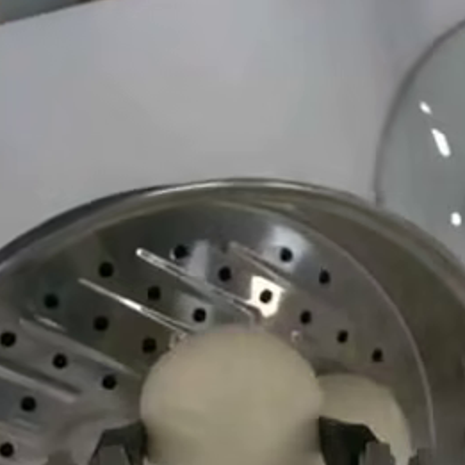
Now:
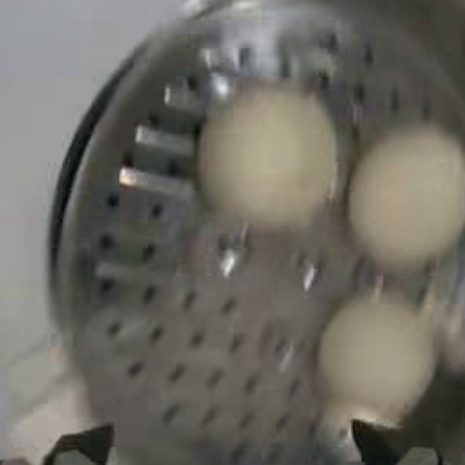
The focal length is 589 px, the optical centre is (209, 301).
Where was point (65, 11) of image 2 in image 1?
[23, 130]
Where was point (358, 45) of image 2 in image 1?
[315, 265]
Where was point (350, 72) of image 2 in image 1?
[299, 290]
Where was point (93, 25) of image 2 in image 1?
[50, 152]
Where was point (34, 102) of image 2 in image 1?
out of view
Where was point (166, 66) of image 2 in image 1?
[81, 242]
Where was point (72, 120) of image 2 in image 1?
out of view
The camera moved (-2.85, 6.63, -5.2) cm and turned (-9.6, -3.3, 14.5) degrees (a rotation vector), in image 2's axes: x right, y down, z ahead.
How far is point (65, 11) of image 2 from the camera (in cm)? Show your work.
In image 1: (23, 130)
Lens distortion: small
Corrected for the turn = (23, 130) rotated by (9.6, 3.3, -14.5) degrees = (-1, 73)
Disparity in x = -1 − 65 = -66 px
Pixels from centre = -1 − 209 = -210 px
Depth = (focal length × move right − pixels from centre × move ahead) / disparity = (589 × (-2.85) − (-210) × (-5.2)) / (-66) = (-1678.65 − 1092) / (-66) = -2770.65 / (-66) = 42.0 cm
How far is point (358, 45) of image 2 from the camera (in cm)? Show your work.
In image 1: (315, 265)
Lens distortion: small
Corrected for the turn = (315, 265) rotated by (9.6, 3.3, -14.5) degrees = (328, 133)
Disparity in y = 133 − 45 = 88 px
Pixels from centre = 133 − 301 = -168 px
Depth = (focal length × move down − pixels from centre × move ahead) / disparity = (589 × 6.63 − (-168) × (-5.2)) / 88 = (3905.07 − 873.6) / 88 = 3031.47 / 88 = 34.4 cm
